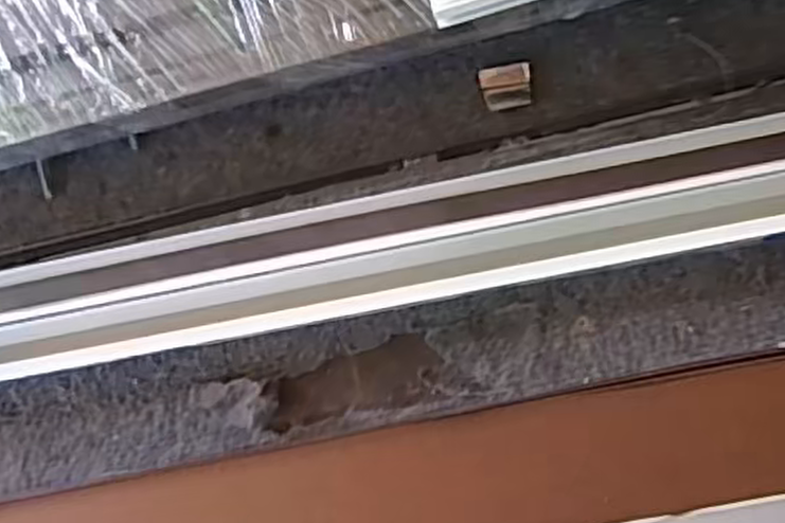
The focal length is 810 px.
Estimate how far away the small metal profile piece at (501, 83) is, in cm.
38.2
